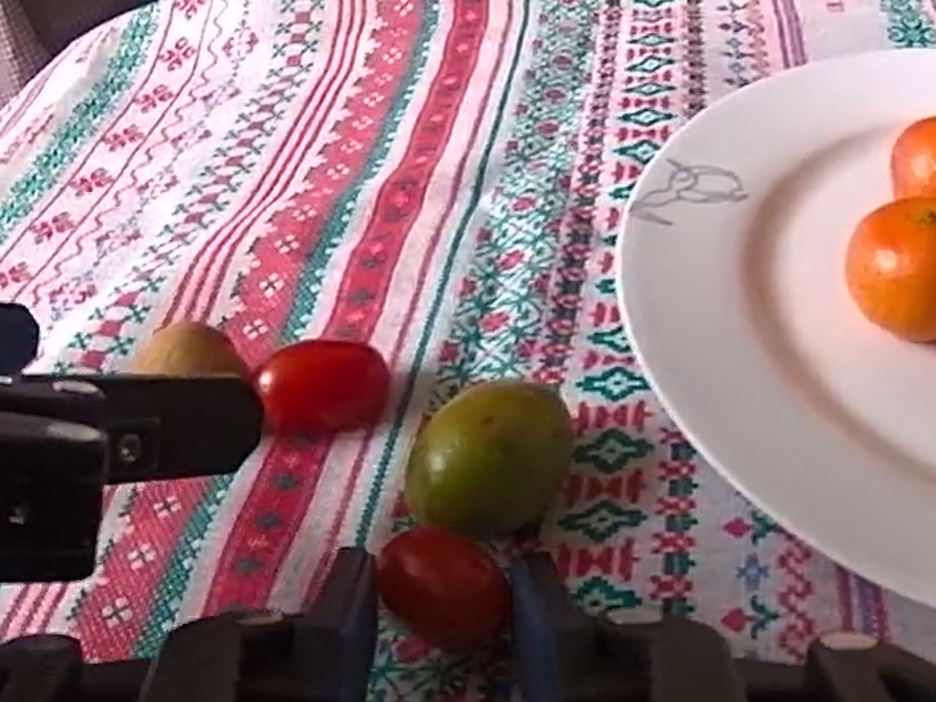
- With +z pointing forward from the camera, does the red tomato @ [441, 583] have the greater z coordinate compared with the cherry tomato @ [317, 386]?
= no
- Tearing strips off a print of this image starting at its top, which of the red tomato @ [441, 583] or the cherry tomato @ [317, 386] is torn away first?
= the cherry tomato
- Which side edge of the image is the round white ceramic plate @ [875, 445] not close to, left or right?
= left
